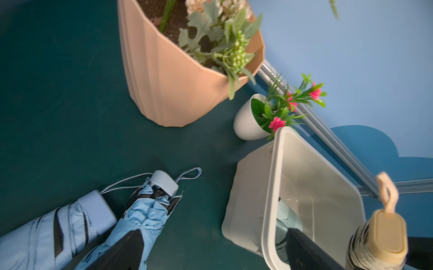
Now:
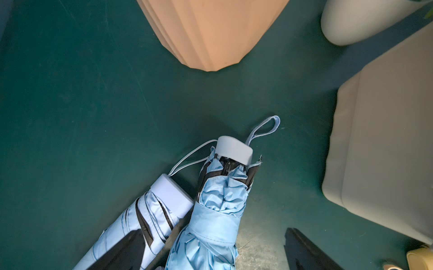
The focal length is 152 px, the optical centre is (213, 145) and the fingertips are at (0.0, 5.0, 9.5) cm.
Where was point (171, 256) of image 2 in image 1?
[80, 265]
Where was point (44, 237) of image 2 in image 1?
out of view
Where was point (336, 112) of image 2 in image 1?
[235, 176]
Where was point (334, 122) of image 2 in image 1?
[233, 182]
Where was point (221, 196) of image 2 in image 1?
[145, 215]
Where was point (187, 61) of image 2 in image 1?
[146, 113]
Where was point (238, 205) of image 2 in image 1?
[157, 224]
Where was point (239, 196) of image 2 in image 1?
[160, 217]
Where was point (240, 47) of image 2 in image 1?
[184, 117]
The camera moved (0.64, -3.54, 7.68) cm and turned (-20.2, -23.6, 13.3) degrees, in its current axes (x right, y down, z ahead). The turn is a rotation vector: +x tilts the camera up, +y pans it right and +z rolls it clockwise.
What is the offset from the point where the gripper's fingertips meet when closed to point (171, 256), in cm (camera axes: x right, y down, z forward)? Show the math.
Match in image 1: (80, 265)
Lens distortion: small
With the camera's turn undone = (80, 265) rotated by (20.2, 23.6, -13.3) degrees = (192, 194)
Parallax in y = 194 - 256 = -62 px
Pixels from centre = 194 - 145 = 49 px
Depth = (focal length × move down - pixels from centre × move ahead) / parallax = (152 × (-3.54) - 49 × 7.68) / (-62) = (-538.08 - 376.32) / (-62) = -914.4 / (-62) = 14.7 cm
Right of the camera ≈ -4.1 cm
Down from the camera ≈ 10.1 cm
From the fingertips = (right, down, depth) - fingertips = (-4.1, 10.1, 14.7) - (0.0, 5.0, 9.5) = (-4.1, 5.1, 5.2) cm
Between the fingers? no
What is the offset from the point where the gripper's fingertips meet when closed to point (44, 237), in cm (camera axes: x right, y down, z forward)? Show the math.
Match in image 1: out of view, so can't triangulate
Depth by eye ≈ 18.3 cm
Right of the camera ≈ -20.7 cm
Down from the camera ≈ 10.4 cm
From the fingertips = (right, down, depth) - fingertips = (-20.7, 10.4, 18.3) - (0.0, 5.0, 9.5) = (-20.7, 5.4, 8.8) cm
Between the fingers? no
